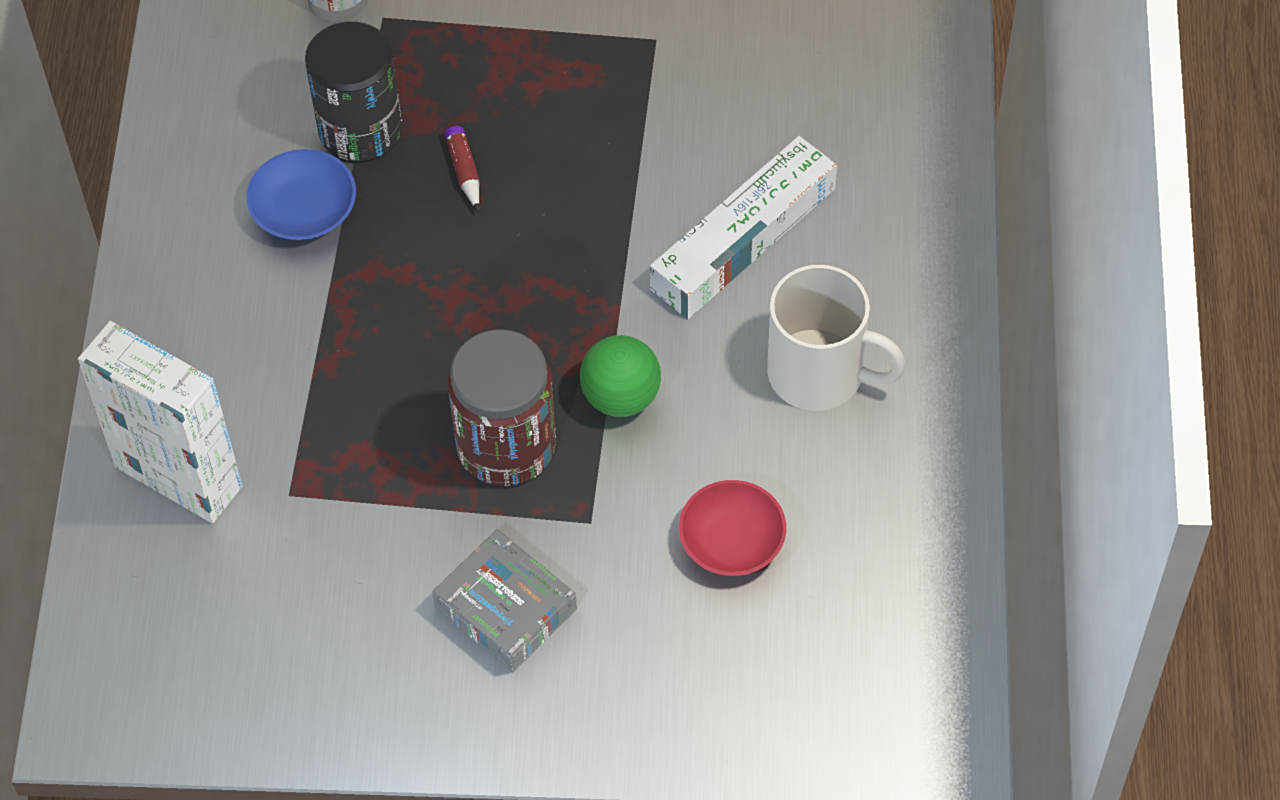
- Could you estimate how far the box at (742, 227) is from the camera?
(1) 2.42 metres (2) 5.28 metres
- (1) 2.42 metres
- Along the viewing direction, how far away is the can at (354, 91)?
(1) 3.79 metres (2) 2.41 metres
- (2) 2.41 metres
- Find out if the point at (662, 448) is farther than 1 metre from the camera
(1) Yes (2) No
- (1) Yes
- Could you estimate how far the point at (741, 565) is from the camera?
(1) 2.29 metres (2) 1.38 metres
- (1) 2.29 metres
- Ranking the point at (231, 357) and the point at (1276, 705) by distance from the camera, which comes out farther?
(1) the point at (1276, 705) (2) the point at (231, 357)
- (1) the point at (1276, 705)
